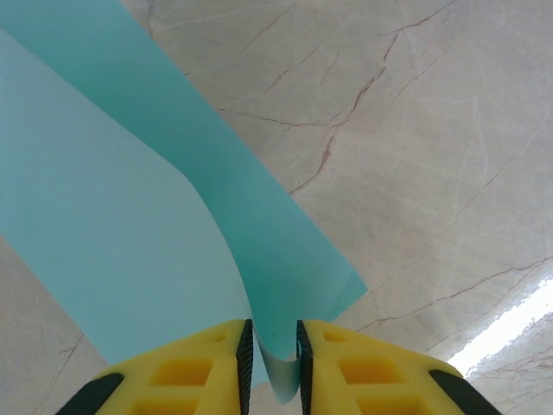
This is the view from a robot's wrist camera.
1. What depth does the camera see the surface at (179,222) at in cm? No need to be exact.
About 12 cm
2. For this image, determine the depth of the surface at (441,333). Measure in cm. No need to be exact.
About 11 cm
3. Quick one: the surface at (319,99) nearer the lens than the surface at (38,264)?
Yes
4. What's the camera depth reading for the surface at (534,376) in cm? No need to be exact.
About 10 cm
